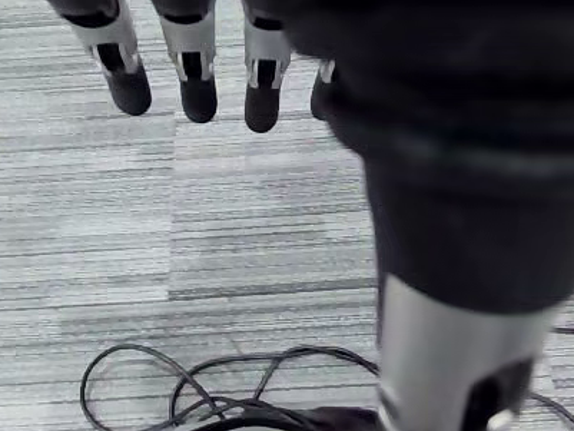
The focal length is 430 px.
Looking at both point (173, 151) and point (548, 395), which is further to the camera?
point (173, 151)

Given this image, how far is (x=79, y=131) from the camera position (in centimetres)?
64.6

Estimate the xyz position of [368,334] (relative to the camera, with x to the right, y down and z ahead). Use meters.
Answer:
(0.096, 0.143, 0.539)

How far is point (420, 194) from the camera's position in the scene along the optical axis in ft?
0.203

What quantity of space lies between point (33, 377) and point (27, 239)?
183mm

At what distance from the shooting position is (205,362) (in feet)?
1.696

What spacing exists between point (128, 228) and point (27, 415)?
244 millimetres

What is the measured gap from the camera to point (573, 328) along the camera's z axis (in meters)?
0.554

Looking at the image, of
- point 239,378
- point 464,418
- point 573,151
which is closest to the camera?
point 573,151

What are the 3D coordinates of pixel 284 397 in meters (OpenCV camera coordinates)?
(-0.006, 0.206, 0.504)

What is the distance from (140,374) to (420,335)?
0.500 meters

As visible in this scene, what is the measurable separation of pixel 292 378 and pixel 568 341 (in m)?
0.331

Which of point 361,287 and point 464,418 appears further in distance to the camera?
point 361,287

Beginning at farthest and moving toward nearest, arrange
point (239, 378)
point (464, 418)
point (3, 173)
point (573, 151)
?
point (3, 173) > point (239, 378) > point (464, 418) > point (573, 151)

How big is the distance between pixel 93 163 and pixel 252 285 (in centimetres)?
30.3

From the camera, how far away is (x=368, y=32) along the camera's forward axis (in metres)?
0.054

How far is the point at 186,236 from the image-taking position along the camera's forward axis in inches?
22.87

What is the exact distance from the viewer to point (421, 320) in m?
0.077

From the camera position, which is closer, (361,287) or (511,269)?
(511,269)

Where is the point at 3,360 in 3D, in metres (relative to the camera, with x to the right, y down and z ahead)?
(-0.342, 0.174, 0.507)

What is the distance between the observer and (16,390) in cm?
49.3

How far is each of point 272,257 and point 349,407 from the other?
196mm

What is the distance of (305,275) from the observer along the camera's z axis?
0.564 m
